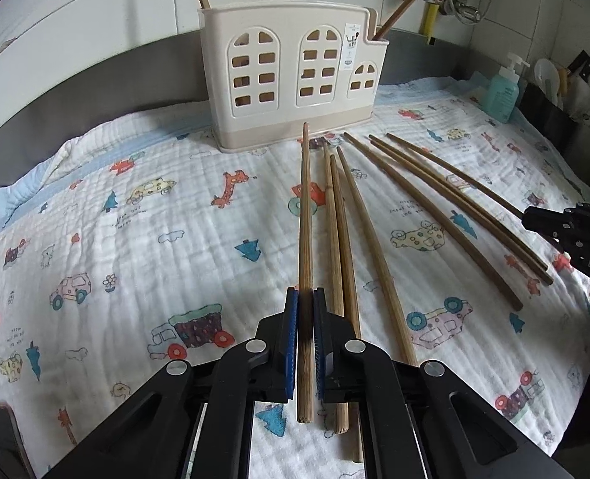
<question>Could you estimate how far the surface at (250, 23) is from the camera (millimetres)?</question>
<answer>143 millimetres</answer>
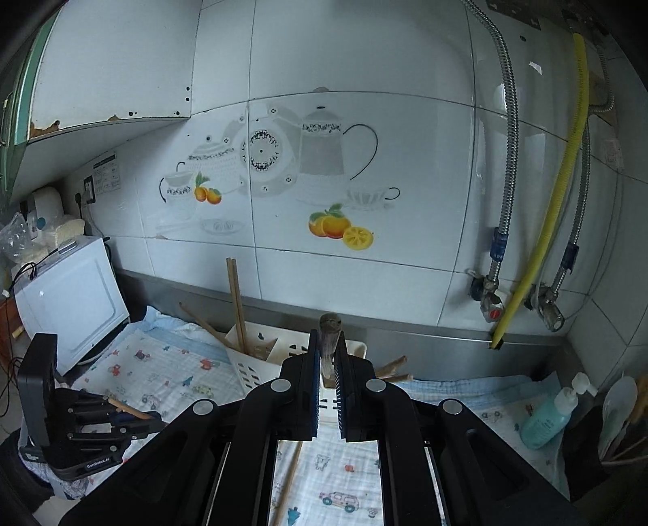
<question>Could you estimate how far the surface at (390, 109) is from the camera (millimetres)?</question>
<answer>269 millimetres</answer>
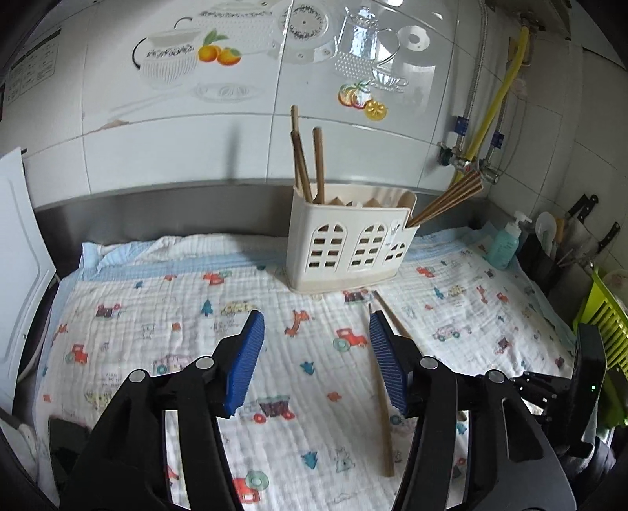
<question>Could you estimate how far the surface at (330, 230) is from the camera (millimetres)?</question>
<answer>289 millimetres</answer>
